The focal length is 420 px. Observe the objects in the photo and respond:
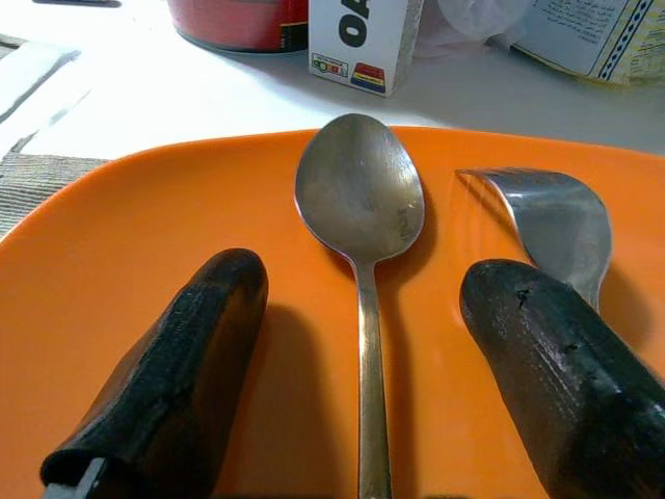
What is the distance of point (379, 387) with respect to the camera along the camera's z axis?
8.9 centimetres

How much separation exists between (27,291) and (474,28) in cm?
22.1

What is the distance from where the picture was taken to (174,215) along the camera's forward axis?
11.7 centimetres

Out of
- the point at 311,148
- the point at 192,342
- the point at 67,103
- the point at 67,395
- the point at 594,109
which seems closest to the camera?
the point at 192,342

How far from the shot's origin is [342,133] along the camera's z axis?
0.14 meters

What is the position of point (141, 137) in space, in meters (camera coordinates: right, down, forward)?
(-0.076, -0.043, 0.166)

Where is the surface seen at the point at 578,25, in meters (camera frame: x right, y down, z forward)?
(0.124, -0.112, 0.213)

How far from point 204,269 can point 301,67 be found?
0.546 ft

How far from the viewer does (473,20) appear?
0.688 feet

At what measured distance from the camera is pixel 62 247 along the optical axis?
0.10 m

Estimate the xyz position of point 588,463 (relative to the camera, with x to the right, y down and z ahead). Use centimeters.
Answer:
(3.7, 3.1, 6.1)

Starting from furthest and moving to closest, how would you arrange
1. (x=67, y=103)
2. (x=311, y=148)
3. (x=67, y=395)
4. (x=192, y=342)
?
1. (x=67, y=103)
2. (x=311, y=148)
3. (x=67, y=395)
4. (x=192, y=342)

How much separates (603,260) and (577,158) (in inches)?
2.34

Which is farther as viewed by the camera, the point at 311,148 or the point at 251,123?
the point at 251,123

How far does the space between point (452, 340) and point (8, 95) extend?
20.2cm

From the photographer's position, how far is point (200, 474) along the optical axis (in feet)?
0.21

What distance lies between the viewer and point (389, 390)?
3.73 inches

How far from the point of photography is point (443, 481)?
0.269 ft

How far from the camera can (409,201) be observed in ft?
0.42

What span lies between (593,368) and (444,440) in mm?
39

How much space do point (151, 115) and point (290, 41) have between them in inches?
3.51

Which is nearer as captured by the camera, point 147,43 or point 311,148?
point 311,148

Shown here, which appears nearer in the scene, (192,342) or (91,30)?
(192,342)
